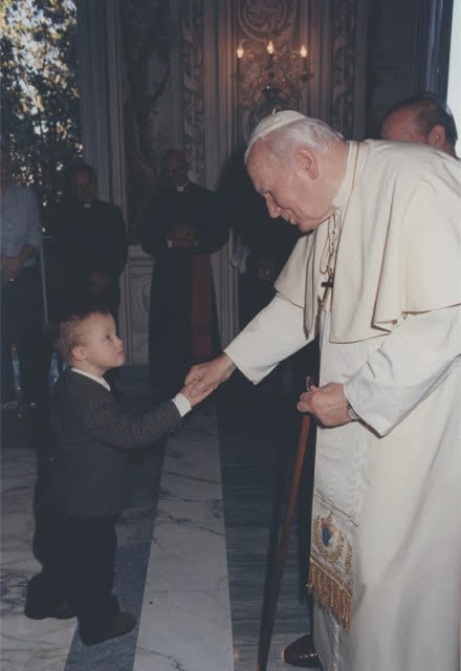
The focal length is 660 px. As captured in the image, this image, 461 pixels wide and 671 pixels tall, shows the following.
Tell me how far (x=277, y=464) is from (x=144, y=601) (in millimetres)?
1638

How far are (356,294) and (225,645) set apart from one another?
1425 millimetres

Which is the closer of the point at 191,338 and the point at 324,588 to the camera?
the point at 324,588

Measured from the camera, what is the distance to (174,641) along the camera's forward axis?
248cm

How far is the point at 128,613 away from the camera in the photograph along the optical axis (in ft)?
8.54

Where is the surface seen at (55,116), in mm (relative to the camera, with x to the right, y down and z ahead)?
(-1854, -2307, 6949)

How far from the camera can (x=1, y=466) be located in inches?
163

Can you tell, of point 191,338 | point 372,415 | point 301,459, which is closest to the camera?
point 372,415

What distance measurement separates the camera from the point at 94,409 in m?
2.31

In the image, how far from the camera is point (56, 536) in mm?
2490

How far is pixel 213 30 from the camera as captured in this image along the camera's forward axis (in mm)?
6414

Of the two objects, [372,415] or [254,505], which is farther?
[254,505]

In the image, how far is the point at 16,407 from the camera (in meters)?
5.18

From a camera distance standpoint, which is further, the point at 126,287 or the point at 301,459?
the point at 126,287

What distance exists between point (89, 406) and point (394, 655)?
1262mm

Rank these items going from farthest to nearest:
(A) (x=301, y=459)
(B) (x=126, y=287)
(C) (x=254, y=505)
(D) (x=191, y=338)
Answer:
(B) (x=126, y=287) → (D) (x=191, y=338) → (C) (x=254, y=505) → (A) (x=301, y=459)

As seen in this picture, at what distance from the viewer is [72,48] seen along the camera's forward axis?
674cm

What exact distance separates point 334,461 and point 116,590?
1.30 metres

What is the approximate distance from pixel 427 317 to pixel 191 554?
1831mm

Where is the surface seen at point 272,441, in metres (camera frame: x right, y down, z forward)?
(0.30, 0.75, 4.62)

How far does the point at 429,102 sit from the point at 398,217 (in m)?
1.06

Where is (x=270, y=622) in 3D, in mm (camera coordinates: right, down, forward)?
(136, 969, 2225)

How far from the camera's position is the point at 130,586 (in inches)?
112
